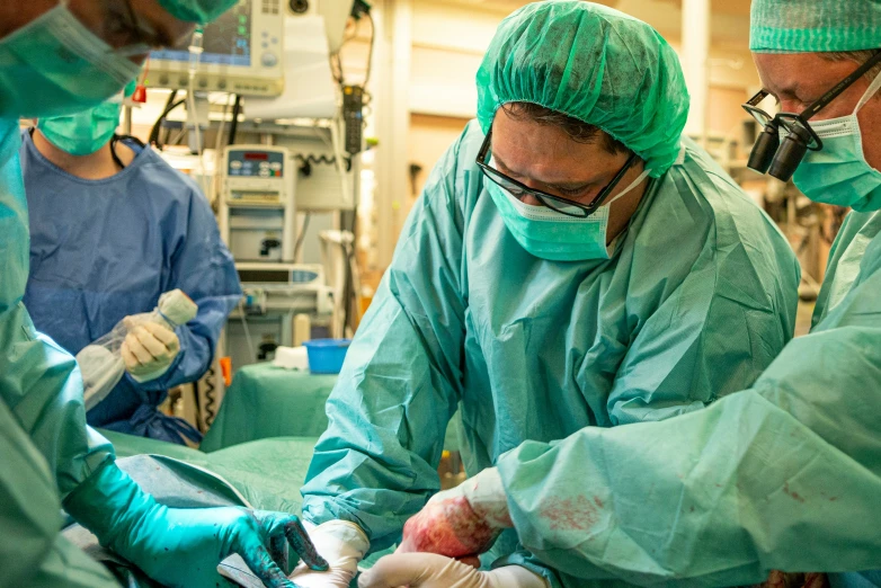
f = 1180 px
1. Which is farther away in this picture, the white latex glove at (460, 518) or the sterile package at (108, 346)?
sterile package
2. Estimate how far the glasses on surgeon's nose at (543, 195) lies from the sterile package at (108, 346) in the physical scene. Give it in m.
0.93
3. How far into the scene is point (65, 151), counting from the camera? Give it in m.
1.96
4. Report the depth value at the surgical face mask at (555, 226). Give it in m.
1.32
